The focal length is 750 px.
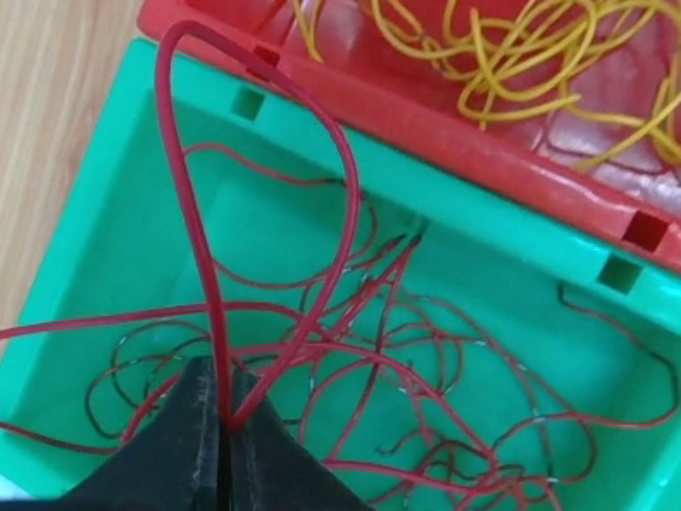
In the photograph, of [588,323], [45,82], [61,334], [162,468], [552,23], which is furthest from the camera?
[45,82]

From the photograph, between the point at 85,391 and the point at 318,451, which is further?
the point at 318,451

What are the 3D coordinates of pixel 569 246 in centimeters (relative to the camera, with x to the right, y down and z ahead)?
(4.7, -0.2, 16.3)

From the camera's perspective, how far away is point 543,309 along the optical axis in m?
0.236

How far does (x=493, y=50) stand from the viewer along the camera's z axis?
21.8cm

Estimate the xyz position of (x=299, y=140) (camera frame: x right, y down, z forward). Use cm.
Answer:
(-1.0, -2.6, 17.2)

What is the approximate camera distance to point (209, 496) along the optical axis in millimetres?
82

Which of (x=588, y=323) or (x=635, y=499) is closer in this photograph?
(x=635, y=499)

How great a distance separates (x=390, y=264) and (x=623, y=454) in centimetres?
8.4

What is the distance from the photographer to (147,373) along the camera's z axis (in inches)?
9.62

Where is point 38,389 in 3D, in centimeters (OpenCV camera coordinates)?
(-8.2, 3.6, 19.2)

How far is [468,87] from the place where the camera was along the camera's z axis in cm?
21.1

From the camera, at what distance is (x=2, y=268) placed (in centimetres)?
27.3

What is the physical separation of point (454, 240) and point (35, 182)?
15.4 centimetres

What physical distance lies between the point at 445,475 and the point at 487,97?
0.385ft

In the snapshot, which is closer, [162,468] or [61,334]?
[162,468]

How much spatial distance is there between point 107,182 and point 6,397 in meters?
0.064

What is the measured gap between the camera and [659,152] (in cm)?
22.7

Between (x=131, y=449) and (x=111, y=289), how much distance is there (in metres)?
0.119

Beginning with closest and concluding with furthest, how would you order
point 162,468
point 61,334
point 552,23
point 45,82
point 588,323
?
point 162,468, point 61,334, point 552,23, point 588,323, point 45,82

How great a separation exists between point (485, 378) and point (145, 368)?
11.0cm

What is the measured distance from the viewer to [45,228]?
269 mm

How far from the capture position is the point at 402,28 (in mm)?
240
